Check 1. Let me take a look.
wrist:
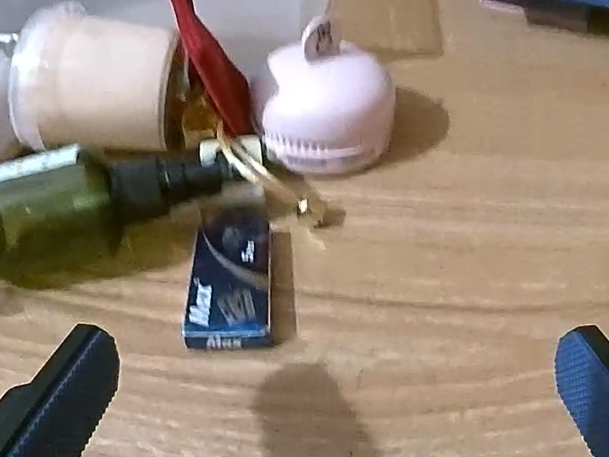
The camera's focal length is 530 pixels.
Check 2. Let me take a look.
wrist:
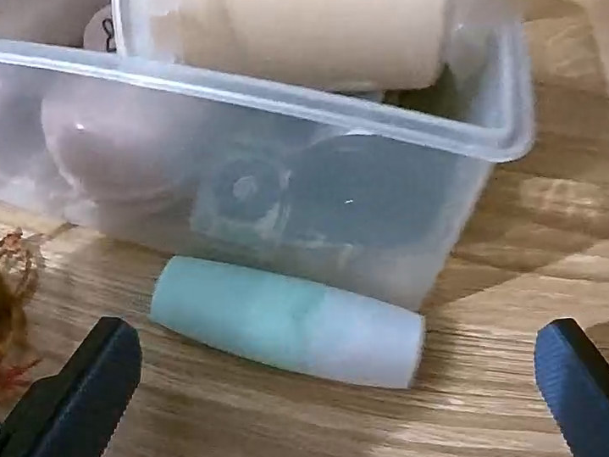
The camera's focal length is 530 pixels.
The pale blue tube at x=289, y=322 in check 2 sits 12.7 centimeters from the camera.
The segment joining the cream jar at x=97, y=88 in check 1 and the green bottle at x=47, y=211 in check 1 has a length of 5.9 centimeters.
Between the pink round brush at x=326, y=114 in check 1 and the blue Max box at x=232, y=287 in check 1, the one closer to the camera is the blue Max box.
